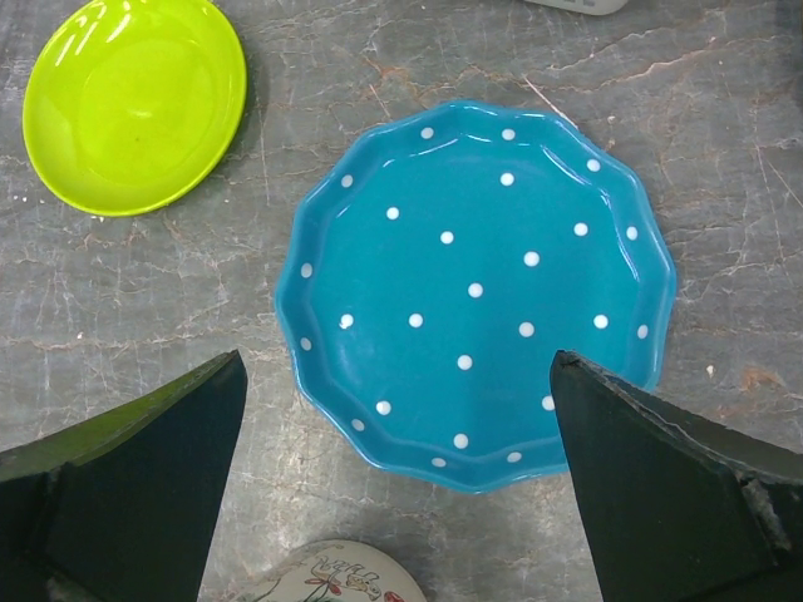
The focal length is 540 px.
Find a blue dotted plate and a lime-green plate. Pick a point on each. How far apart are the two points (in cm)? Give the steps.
Blue dotted plate: pixel (481, 260), depth: about 28.6 cm
Lime-green plate: pixel (137, 82), depth: about 34.5 cm
Gap across the image: about 24.2 cm
Depth gap = 34.5 - 28.6 = 5.9 cm
Distance = sqrt(gap across the image^2 + depth gap^2) = sqrt(24.2^2 + 5.9^2) = 24.9 cm
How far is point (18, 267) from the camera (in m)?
0.35
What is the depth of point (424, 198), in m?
0.29
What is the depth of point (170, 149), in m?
0.33
